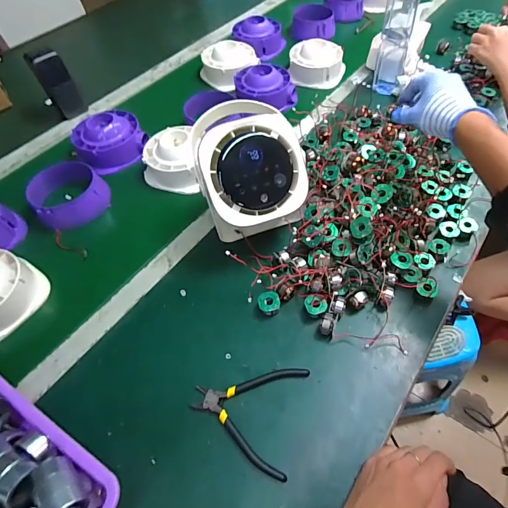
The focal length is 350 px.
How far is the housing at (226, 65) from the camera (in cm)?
87.3
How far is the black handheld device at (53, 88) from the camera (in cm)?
74.6
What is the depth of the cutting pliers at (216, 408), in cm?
44.3
